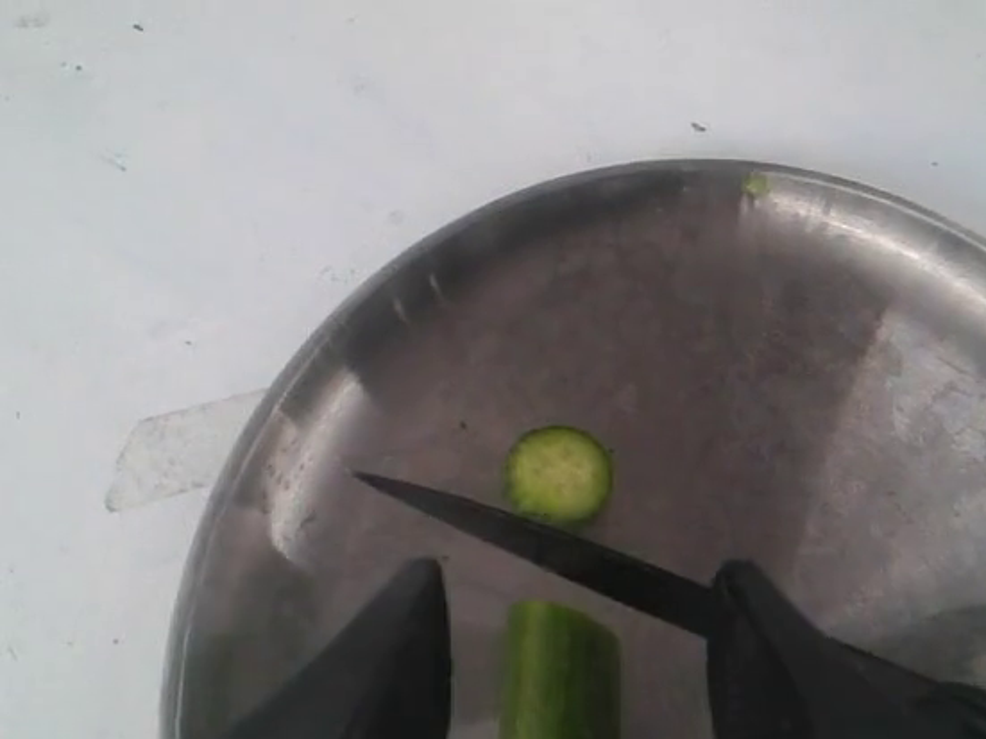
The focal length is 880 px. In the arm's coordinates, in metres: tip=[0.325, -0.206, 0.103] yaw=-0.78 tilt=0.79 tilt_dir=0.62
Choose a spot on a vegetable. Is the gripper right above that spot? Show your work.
Vegetable: pixel (561, 716)
Spot straight below the gripper: (526, 674)
Gap right in the image ~ 0.006 m
Gap up in the image ~ -0.008 m
Image right, in the arm's axes = (cos(yaw), sin(yaw)) = (cos(-0.78), sin(-0.78)) = (0.711, -0.703)
Image up, in the arm's axes = (-sin(yaw), cos(yaw)) = (0.703, 0.711)
Move = gap right * image right + gap up * image up = 0.006 * (0.711, -0.703) + (-0.008) * (0.703, 0.711) = (-0.001, -0.010) m
Goal = tip + move = (0.325, -0.206) + (-0.001, -0.010) = (0.324, -0.216) m
Distance to move = sqrt((-0.001)**2 + (-0.010)**2) = 0.010 m
Lined up (within 0.02 m)? 0.010 < 0.02, so yes
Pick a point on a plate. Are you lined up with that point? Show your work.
Plate: pixel (967, 414)
Spot straight below the gripper: (526, 674)
Gap right in the image ~ 0.120 m
Gap up in the image ~ 0.072 m
Image right, in the arm's axes = (cos(yaw), sin(yaw)) = (cos(-0.78), sin(-0.78)) = (0.711, -0.703)
Image up, in the arm's axes = (-sin(yaw), cos(yaw)) = (0.703, 0.711)
Move = gap right * image right + gap up * image up = 0.120 * (0.711, -0.703) + 0.072 * (0.703, 0.711) = (0.136, -0.033) m
Goal = tip + move = (0.325, -0.206) + (0.136, -0.033) = (0.461, -0.239) m
Distance to move = sqrt(0.136**2 + (-0.033)**2) = 0.140 m
Lined up (within 0.02 m)? 0.140 >= 0.02, so no
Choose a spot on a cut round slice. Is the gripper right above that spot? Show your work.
Cut round slice: pixel (561, 471)
Spot straight below the gripper: (526, 674)
Gap right in the image ~ 0.007 m
Gap up in the image ~ 0.045 m
Image right, in the arm's axes = (cos(yaw), sin(yaw)) = (cos(-0.78), sin(-0.78)) = (0.711, -0.703)
Image up, in the arm's axes = (-sin(yaw), cos(yaw)) = (0.703, 0.711)
Move = gap right * image right + gap up * image up = 0.007 * (0.711, -0.703) + 0.045 * (0.703, 0.711) = (0.037, 0.027) m
Goal = tip + move = (0.325, -0.206) + (0.037, 0.027) = (0.362, -0.179) m
Distance to move = sqrt(0.037**2 + 0.027**2) = 0.046 m
Lined up (within 0.02 m)? 0.046 >= 0.02, so no
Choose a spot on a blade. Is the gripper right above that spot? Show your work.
Blade: pixel (537, 543)
Spot straight below the gripper: (526, 674)
Gap right in the image ~ 0.004 m
Gap up in the image ~ 0.032 m
Image right, in the arm's axes = (cos(yaw), sin(yaw)) = (cos(-0.78), sin(-0.78)) = (0.711, -0.703)
Image up, in the arm's axes = (-sin(yaw), cos(yaw)) = (0.703, 0.711)
Move = gap right * image right + gap up * image up = 0.004 * (0.711, -0.703) + 0.032 * (0.703, 0.711) = (0.025, 0.020) m
Goal = tip + move = (0.325, -0.206) + (0.025, 0.020) = (0.350, -0.186) m
Distance to move = sqrt(0.025**2 + 0.020**2) = 0.032 m
Lined up (within 0.02 m)? 0.032 >= 0.02, so no
